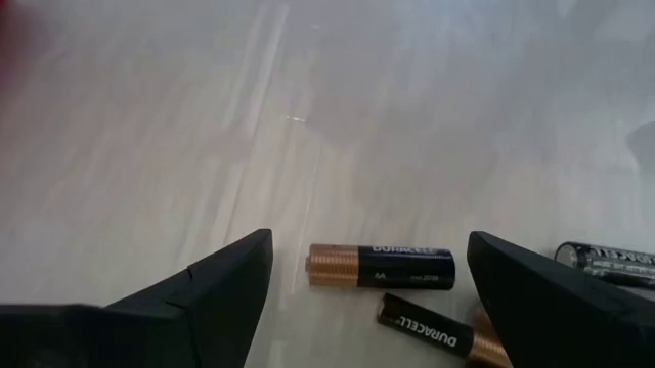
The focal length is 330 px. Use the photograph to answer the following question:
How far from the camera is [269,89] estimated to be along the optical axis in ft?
0.492

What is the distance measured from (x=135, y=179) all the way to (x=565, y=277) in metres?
0.143

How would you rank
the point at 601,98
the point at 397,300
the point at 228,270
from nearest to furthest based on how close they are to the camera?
the point at 228,270, the point at 397,300, the point at 601,98

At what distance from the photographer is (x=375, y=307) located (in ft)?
0.385

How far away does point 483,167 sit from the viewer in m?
0.141

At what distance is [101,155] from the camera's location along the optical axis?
0.134 meters

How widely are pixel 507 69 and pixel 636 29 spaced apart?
83 mm

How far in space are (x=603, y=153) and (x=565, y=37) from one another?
69 millimetres

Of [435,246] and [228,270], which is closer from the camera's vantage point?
[228,270]

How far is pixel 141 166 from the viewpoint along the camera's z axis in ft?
0.437

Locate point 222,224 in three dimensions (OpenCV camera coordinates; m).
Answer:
(-0.041, 0.014, 0.126)

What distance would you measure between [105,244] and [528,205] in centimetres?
16.5

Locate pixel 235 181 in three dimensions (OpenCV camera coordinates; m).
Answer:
(-0.038, -0.003, 0.133)

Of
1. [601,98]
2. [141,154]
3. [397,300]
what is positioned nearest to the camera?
[397,300]

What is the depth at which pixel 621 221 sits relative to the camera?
0.134 metres

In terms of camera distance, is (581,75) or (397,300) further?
(581,75)

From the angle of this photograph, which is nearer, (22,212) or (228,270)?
(228,270)

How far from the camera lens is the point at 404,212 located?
131 mm

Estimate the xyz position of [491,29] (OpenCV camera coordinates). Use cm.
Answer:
(8.4, -8.3, 17.1)

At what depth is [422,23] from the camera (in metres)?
0.170

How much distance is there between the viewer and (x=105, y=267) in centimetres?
11.8

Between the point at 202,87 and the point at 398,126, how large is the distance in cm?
9.0

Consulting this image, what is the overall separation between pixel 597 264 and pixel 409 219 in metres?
0.066
